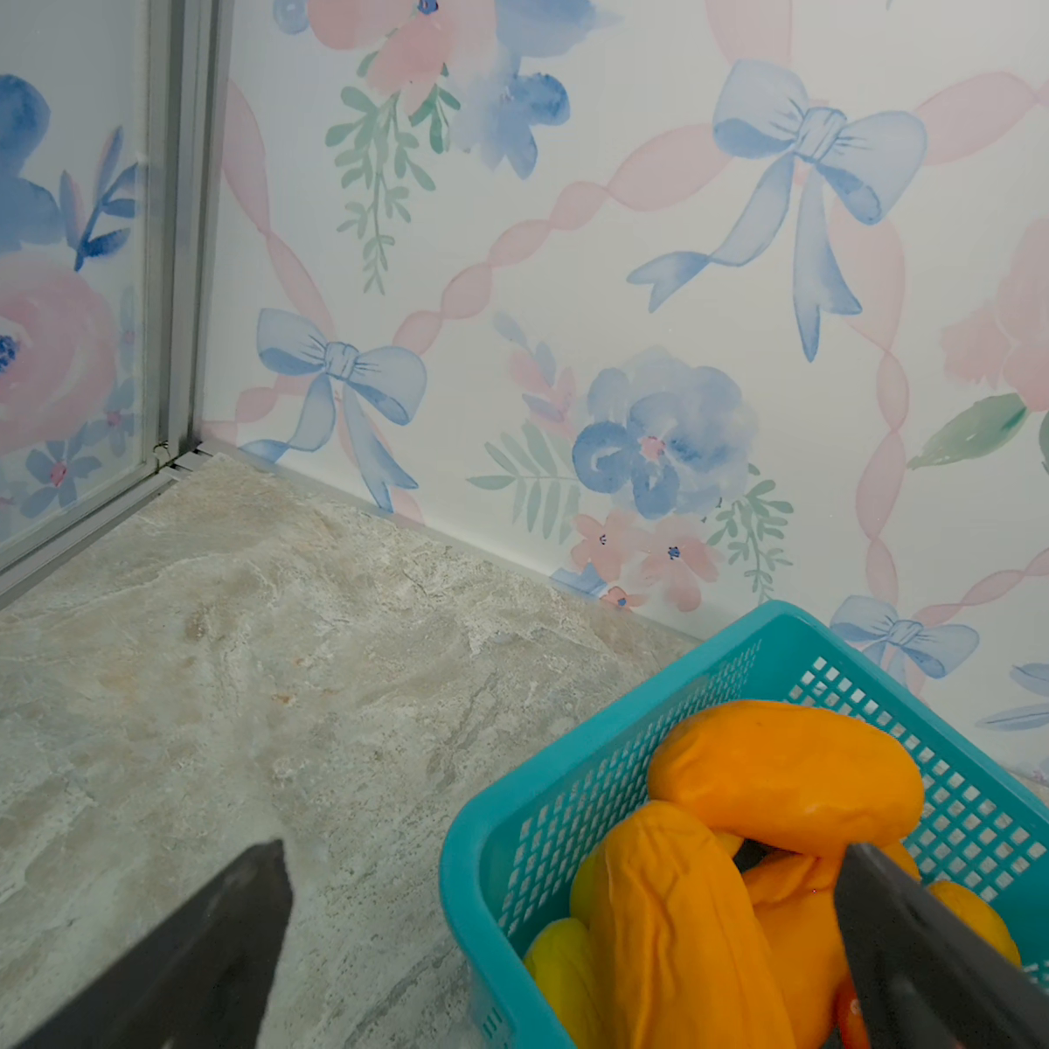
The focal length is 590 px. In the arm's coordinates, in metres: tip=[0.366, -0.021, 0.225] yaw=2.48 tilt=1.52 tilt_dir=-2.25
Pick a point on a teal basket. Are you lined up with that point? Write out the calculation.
Teal basket: pixel (989, 839)
Spot straight below the gripper: below the image
Offset right in the image ≈ 0.354 m
Offset up in the image ≈ 0.182 m
Image right, in the arm's axes = (cos(yaw), sin(yaw)) = (cos(2.48), sin(2.48)) = (-0.789, 0.614)
Image up, in the arm's axes = (-sin(yaw), cos(yaw)) = (-0.614, -0.789)
Move = offset right × image right + offset up × image up = 0.354 × (-0.789, 0.614) + 0.182 × (-0.614, -0.789) = (-0.391, 0.074) m
Goal = tip + move = (0.366, -0.021) + (-0.391, 0.074) = (-0.025, 0.053) m
Length of the move = √((-0.391)² + 0.074²) = 0.398 m
Lined up (within 0.02 m)? 0.398 ≥ 0.02, so no
